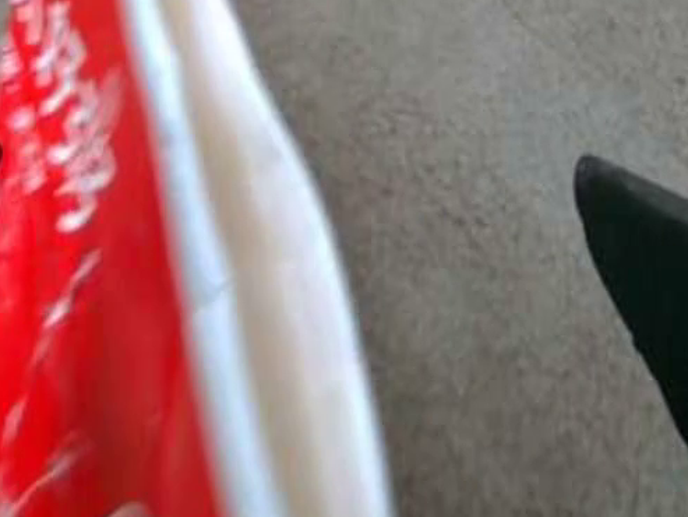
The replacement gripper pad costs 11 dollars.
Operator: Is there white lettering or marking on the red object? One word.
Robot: Yes
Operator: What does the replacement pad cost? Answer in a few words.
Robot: 11 dollars
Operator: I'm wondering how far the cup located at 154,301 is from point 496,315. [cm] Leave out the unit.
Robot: 10.6
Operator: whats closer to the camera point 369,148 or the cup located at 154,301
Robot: cup located at 154,301
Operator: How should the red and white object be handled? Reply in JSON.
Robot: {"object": "red and white object", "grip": "gentle", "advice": "Pinch it lightly across its thin side to avoid crushing it further."}
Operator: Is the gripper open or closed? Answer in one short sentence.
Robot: The gripper looks open.
